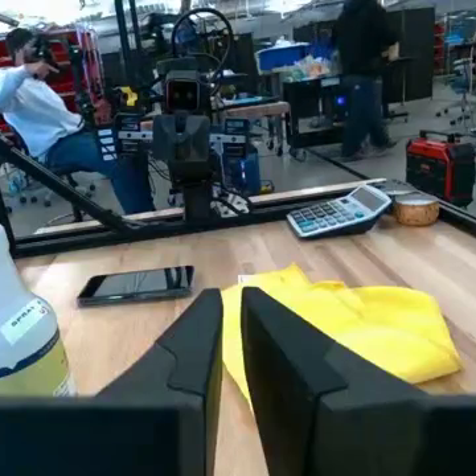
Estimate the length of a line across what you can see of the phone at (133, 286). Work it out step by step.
Real size ~ 15.1 cm
Endpoints: (81, 292), (191, 280)
Size in the image = sqrt((191 - 81)**2 + (292 - 280)**2) = 111 px
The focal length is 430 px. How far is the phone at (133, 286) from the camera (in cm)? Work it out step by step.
Distance from the camera = focal length * real size / size in the image = 430 * 15.1 / 111 = 58.5 cm
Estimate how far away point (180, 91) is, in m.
0.571
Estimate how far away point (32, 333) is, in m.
0.241
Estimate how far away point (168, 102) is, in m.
0.573
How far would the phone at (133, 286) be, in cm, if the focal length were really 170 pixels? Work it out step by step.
Distance from the camera = focal length * real size / size in the image = 170 * 15.1 / 111 = 23.1 cm
